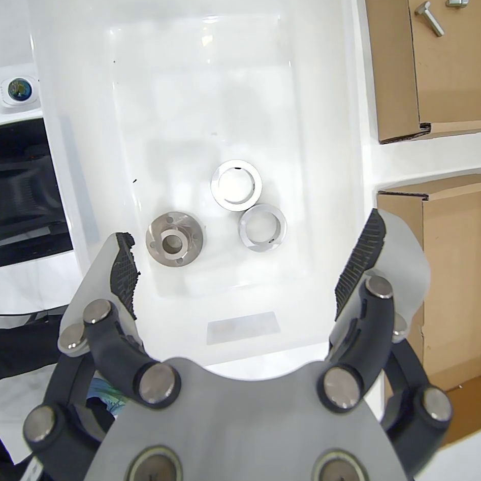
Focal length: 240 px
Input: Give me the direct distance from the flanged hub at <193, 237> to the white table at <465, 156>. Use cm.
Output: Somewhere around 33 centimeters.
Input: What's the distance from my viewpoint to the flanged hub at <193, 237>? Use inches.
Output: Approximately 10 inches.
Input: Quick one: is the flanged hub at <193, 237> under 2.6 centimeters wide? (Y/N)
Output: N
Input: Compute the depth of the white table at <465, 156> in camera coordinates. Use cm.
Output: Looks like 28 centimeters.
